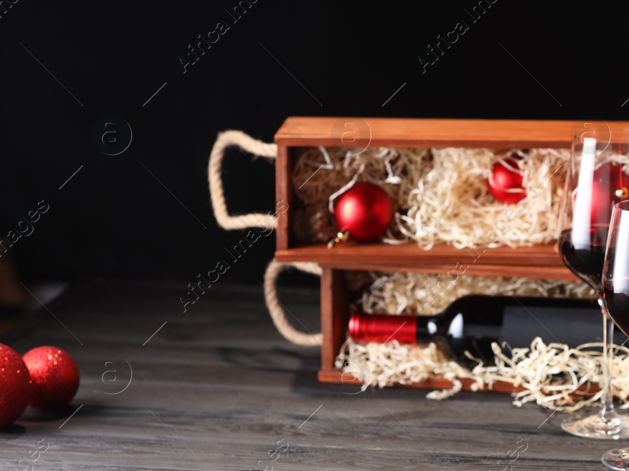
The range from the camera to the wooden gift box @ (413, 253) is 4.6 ft.
The camera is separated from the wine glass with red wine @ (587, 238) by 4.1 ft.
A straight line from the wine glass with red wine @ (587, 238) to the wooden gift box @ (413, 253) would be 0.7 ft long.
